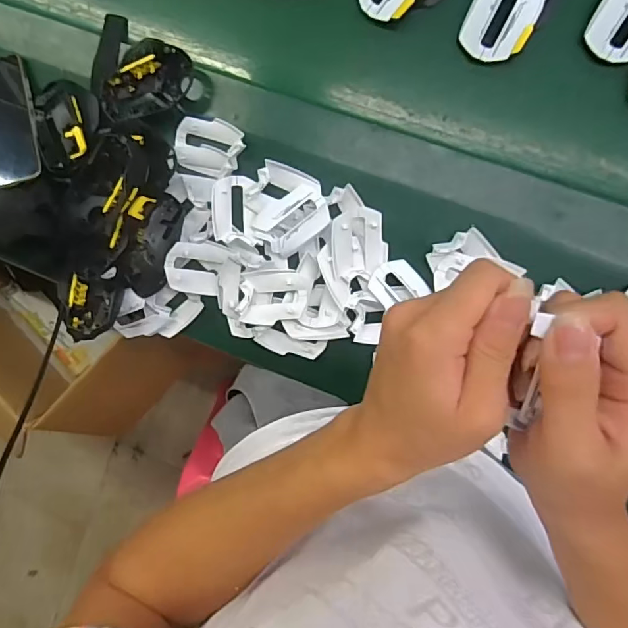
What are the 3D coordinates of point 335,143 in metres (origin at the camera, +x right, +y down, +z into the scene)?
(0.020, -0.190, 0.549)

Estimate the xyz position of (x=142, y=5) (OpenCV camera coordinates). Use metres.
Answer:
(-0.200, -0.359, 0.542)

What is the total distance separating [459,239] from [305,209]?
0.536ft

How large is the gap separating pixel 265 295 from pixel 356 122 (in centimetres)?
21.5

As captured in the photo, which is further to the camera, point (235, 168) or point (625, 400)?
point (235, 168)

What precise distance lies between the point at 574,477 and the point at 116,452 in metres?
1.354

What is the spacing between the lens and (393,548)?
0.298 m

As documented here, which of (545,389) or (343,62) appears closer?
(545,389)

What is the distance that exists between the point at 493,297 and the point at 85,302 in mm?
484

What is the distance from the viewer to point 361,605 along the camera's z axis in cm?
26.4

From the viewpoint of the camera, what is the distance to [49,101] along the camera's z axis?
52.2cm

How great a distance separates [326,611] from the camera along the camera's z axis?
265 mm

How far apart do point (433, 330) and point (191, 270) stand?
368mm

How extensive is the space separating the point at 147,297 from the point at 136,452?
0.947 meters

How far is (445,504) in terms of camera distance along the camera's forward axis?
0.367 m

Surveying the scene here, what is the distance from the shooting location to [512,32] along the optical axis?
1.637 feet

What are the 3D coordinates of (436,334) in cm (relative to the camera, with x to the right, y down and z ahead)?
(5.4, 0.8, 23.6)

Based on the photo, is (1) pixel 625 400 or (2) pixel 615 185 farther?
(2) pixel 615 185

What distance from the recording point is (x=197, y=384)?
1.277 metres

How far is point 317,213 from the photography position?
1.760ft

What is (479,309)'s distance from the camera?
0.235 m
